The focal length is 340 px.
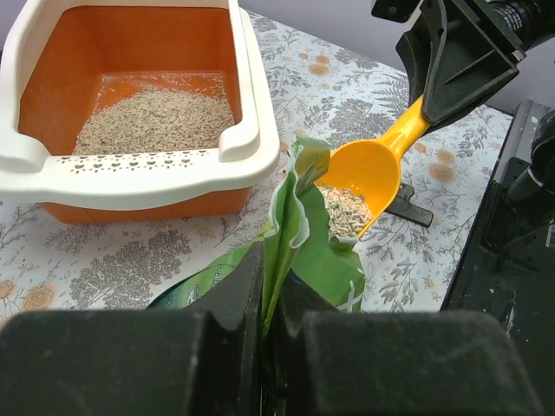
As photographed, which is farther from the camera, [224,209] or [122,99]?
[122,99]

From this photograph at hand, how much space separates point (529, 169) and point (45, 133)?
0.58 metres

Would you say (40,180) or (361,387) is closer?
(361,387)

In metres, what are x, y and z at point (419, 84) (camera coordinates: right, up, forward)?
(0.136, 0.116, 0.309)

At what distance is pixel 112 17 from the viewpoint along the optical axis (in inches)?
20.26

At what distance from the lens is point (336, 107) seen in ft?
1.90

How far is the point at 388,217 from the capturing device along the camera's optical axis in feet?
1.45

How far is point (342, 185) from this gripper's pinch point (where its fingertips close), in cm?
15.0

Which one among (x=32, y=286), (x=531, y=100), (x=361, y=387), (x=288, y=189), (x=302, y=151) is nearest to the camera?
(x=361, y=387)

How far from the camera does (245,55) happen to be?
35.4cm

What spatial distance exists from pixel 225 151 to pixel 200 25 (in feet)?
1.10

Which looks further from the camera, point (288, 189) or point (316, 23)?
point (316, 23)

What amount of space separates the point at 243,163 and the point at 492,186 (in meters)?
0.39

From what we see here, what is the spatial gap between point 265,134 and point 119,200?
15.5 centimetres

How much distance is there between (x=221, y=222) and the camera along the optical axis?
16.43 inches

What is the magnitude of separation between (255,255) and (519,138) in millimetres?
630

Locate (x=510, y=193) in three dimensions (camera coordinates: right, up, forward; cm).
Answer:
(32.4, 2.4, 45.5)

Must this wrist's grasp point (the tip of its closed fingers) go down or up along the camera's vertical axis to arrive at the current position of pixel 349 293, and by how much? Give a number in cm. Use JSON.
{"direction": "down", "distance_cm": 3.1}

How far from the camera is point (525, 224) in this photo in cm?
44.3

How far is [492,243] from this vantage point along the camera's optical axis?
0.42 meters

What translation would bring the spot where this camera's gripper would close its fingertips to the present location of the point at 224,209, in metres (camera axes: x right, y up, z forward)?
(-0.054, 0.020, 0.258)

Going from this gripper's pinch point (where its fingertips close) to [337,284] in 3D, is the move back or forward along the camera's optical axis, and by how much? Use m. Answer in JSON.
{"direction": "forward", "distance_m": 0.047}

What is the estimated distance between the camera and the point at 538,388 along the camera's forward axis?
1.079 ft

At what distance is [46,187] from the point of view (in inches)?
11.42

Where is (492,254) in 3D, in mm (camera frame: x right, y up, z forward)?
(279, -54, 422)

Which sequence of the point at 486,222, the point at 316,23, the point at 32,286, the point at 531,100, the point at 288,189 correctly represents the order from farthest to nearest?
the point at 316,23, the point at 531,100, the point at 486,222, the point at 32,286, the point at 288,189

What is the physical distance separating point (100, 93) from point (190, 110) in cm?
16.0
